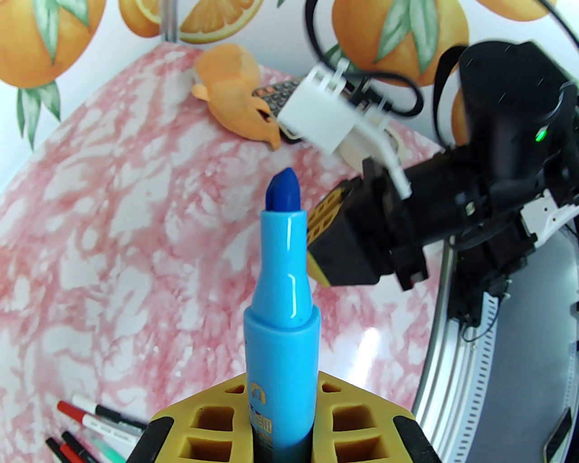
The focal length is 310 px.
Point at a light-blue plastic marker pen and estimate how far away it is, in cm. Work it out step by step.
Position in the image: (282, 322)
Edges: (244, 315), (320, 315)
Size in pixels = 320 − 244 = 76 px
Physical size ≈ 1.3 cm
Distance from the camera = focal length × physical size ÷ size in pixels = 310 × 1.3 ÷ 76 = 5.3 cm
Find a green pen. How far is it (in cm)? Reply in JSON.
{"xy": [109, 452], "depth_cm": 21.8}
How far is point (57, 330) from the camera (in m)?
0.28
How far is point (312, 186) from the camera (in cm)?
44.2
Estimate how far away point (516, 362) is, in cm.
36.1
